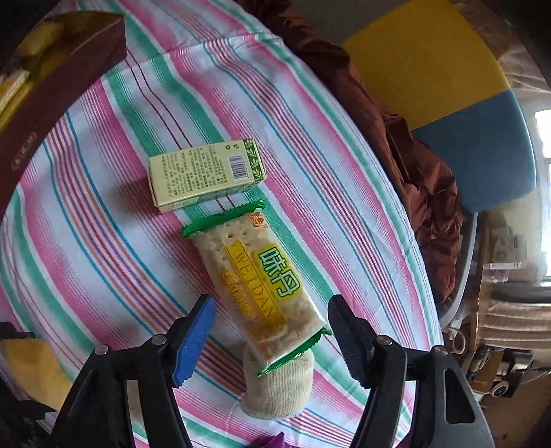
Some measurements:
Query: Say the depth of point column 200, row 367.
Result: Roughly 0.136 meters
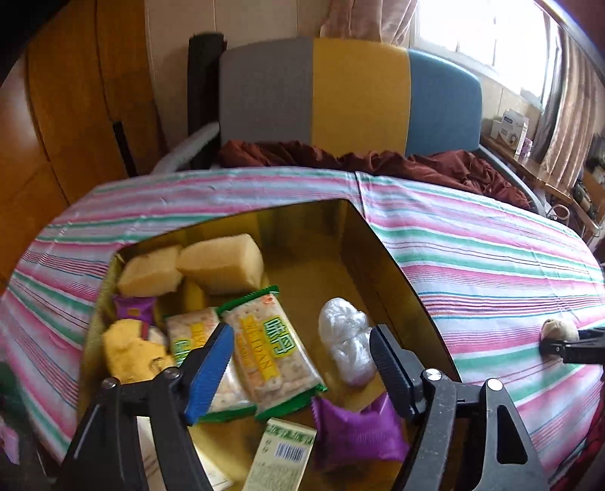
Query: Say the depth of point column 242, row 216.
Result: Roughly 0.229 meters
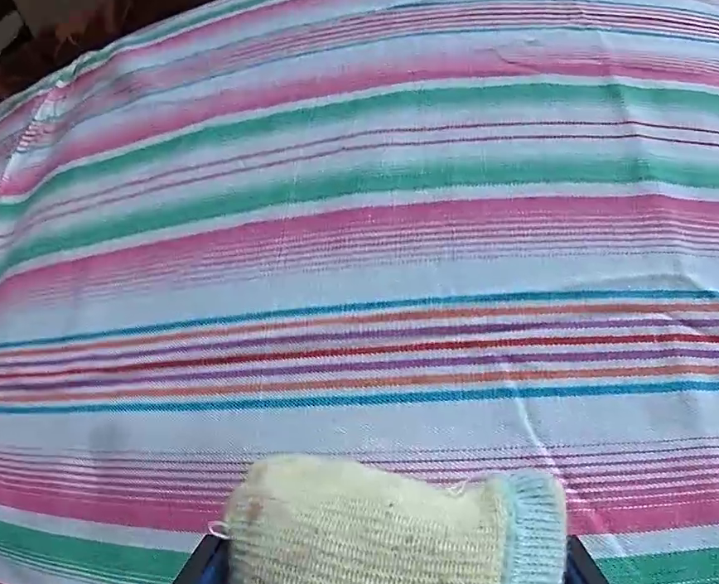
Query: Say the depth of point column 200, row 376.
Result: Roughly 0.161 meters
